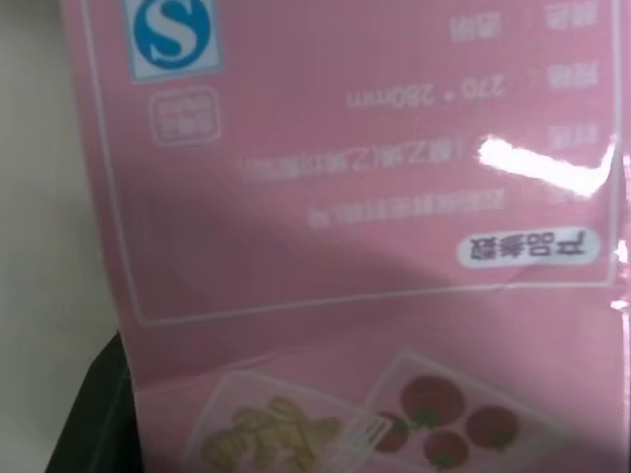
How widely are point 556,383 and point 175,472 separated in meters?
0.046

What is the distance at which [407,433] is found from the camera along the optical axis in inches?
2.41

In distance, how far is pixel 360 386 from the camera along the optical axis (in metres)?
0.060

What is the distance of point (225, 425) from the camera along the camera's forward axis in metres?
0.060

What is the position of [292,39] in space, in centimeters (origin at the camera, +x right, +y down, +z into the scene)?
(-0.2, -2.1, 5.5)

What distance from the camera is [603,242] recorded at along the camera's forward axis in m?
0.059

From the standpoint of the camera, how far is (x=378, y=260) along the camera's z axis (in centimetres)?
5.8

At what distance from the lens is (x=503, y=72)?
5.6cm

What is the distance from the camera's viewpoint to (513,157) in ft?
0.188

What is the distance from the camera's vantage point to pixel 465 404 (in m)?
0.061

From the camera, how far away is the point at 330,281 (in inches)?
2.30

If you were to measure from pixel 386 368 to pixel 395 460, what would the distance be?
1.2cm

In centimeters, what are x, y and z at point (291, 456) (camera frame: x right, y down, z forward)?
(-0.3, 2.7, 6.2)

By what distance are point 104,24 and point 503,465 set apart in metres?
0.069

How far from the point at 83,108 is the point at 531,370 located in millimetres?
59

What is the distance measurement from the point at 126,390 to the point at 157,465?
1.0cm

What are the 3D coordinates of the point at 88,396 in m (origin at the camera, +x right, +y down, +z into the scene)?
(-0.029, 0.021, 0.064)
